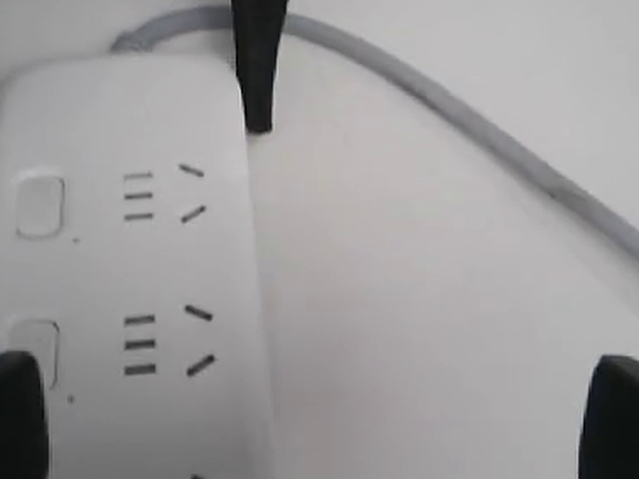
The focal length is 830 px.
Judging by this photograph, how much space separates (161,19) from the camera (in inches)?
10.92

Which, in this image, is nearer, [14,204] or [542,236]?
[14,204]

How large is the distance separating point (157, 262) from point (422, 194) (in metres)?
0.09

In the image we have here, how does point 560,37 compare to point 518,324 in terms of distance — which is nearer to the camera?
point 518,324

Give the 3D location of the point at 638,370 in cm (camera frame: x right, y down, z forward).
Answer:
(4.3, 1.7, 11.3)

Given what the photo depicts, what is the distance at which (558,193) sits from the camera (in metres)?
0.25

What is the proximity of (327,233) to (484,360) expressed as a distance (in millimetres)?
57

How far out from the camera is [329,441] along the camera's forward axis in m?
0.22

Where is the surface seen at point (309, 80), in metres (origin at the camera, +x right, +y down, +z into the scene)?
(-0.003, -0.052, 0.270)

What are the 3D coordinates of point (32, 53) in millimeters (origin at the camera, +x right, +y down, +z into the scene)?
(-94, -61, 271)

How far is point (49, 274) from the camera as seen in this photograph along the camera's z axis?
0.682 feet

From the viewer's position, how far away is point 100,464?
188 mm

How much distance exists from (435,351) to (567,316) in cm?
3.9

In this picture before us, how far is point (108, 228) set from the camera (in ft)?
0.70

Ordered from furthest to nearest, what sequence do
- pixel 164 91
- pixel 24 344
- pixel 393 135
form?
pixel 393 135 > pixel 164 91 > pixel 24 344

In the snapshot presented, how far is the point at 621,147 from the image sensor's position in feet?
0.86

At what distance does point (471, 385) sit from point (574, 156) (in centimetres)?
8.3

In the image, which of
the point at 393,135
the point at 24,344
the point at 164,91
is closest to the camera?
the point at 24,344

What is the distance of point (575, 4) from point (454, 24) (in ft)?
0.14

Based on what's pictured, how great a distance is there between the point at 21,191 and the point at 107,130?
0.03 metres

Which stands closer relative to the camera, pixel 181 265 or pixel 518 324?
pixel 181 265

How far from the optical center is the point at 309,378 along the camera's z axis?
8.92 inches

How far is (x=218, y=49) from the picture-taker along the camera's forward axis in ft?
0.90
